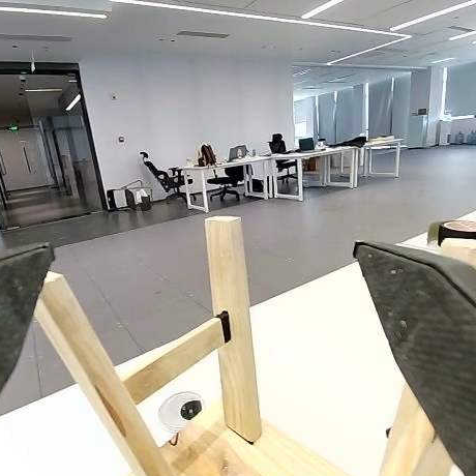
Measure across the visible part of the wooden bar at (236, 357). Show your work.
Real size ~ 21.6 cm
Edges: (222, 216), (245, 437)
Size in the image = sqrt((245 - 222)**2 + (437 - 216)**2) = 222 px
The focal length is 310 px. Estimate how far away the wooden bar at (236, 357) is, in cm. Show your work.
Distance = focal length * real size / size in the image = 310 * 21.6 / 222 = 30.2 cm
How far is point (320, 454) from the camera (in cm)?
30.5
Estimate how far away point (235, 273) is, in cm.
27.9
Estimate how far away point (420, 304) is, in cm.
6.8
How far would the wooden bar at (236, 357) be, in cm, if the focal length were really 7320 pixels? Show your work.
Distance = focal length * real size / size in the image = 7320 * 21.6 / 222 = 712.2 cm
